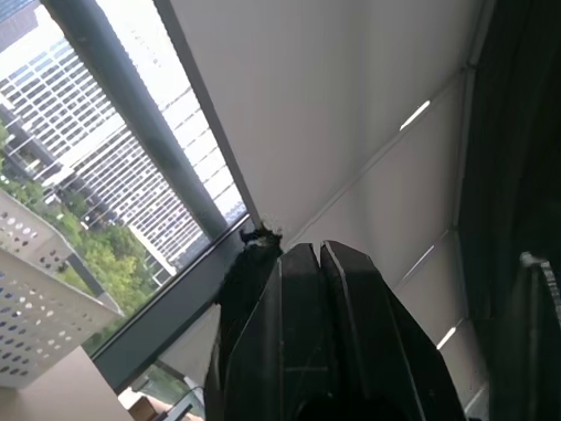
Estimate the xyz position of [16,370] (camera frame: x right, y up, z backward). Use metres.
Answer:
(-0.272, -0.165, -0.435)

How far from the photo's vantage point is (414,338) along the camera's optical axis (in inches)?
2.57

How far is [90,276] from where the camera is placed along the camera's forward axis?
0.540 metres

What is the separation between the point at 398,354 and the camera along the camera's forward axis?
0.062 metres

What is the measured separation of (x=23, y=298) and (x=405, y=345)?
42.7 cm

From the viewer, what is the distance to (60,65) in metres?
1.015

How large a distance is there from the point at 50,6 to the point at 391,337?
1.106m

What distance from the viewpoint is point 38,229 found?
556mm

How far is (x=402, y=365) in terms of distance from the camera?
60 mm

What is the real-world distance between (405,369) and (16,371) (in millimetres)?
496

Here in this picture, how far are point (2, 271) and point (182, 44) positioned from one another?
68.0cm

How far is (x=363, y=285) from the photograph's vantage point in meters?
0.074

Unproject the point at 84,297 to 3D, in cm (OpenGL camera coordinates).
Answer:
(-20.7, -9.2, -45.3)

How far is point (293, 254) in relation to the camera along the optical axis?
91 millimetres

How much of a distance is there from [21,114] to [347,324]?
3.782ft

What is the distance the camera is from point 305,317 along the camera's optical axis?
0.068 meters

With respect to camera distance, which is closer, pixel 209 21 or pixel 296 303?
pixel 296 303

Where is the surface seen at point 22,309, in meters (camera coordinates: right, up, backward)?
(-0.245, -0.095, -0.404)
